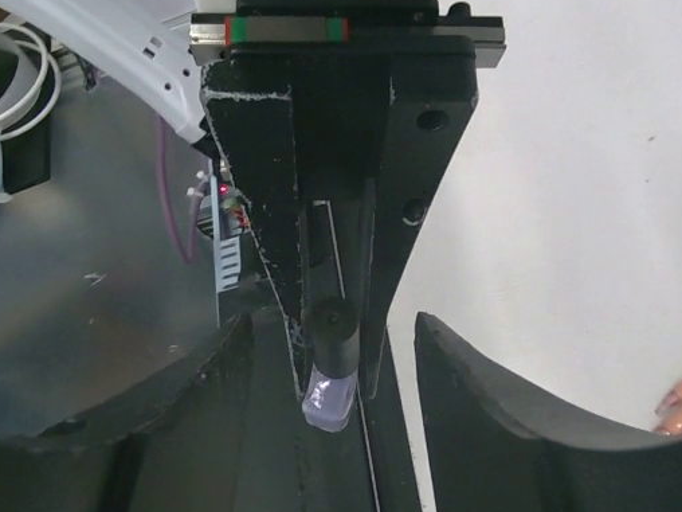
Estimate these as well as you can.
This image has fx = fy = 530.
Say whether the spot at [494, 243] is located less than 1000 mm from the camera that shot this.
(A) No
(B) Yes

B

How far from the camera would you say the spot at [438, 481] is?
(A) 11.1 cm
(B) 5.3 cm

A

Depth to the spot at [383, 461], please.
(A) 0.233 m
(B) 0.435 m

B

